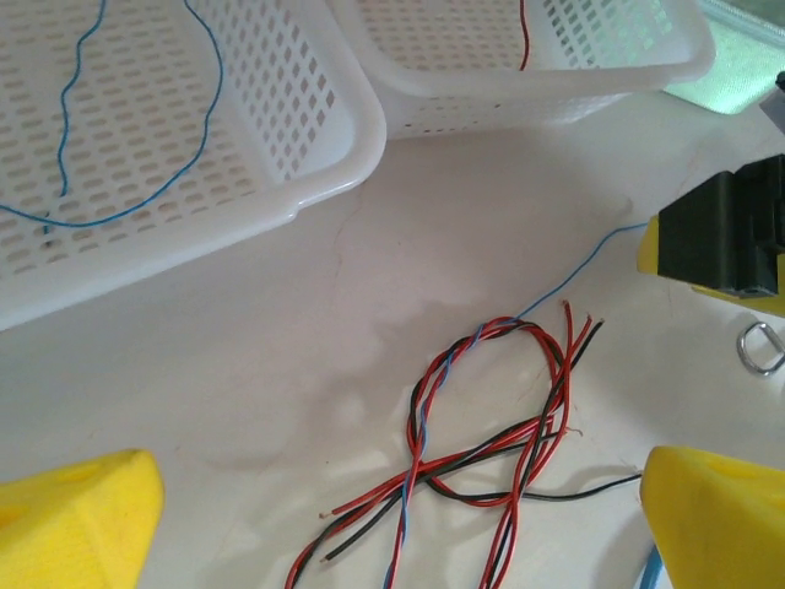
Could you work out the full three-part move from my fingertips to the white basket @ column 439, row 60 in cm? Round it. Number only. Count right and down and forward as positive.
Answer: [3, -7, 36]
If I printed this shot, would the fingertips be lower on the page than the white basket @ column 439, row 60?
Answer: yes
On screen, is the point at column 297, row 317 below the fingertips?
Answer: no
